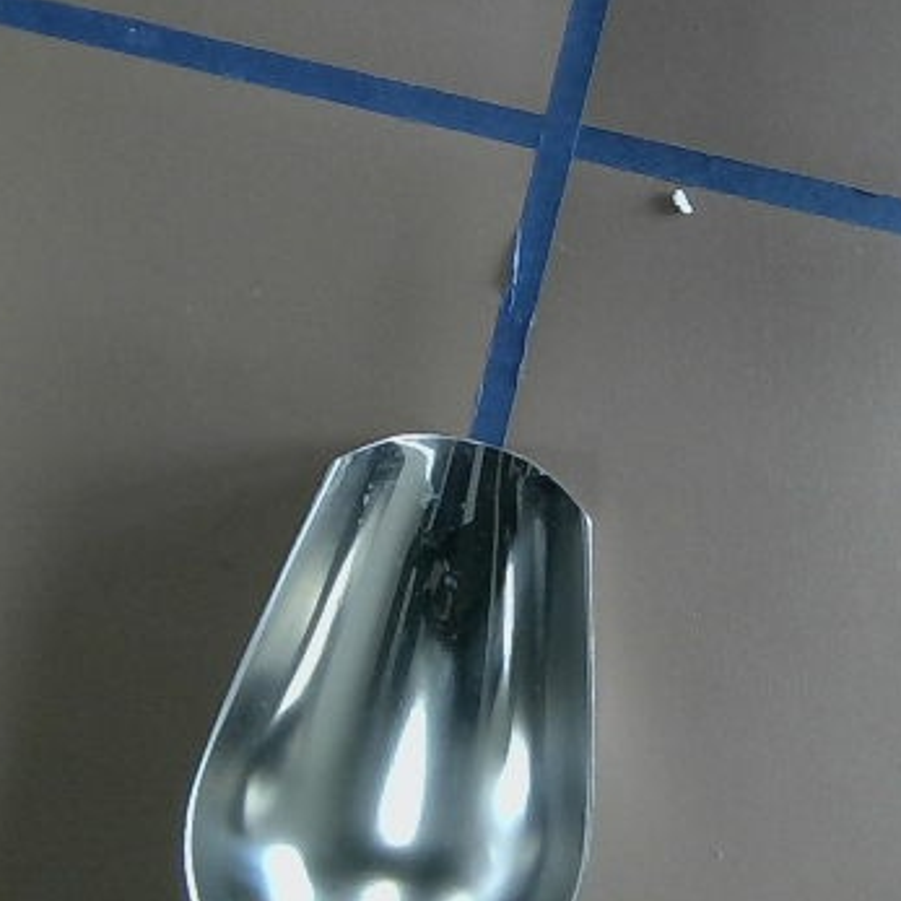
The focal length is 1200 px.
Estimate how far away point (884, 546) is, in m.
0.335
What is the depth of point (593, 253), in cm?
33.6
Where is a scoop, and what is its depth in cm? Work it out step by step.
Position in the image: (393, 795)
Edges: (214, 732), (590, 732)
Size in pixels = 590 − 214 = 376 px
Real size ≈ 9.6 cm
Distance = focal length × real size / size in pixels = 1200 × 9.6 / 376 = 30.6 cm
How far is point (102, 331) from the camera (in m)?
0.332
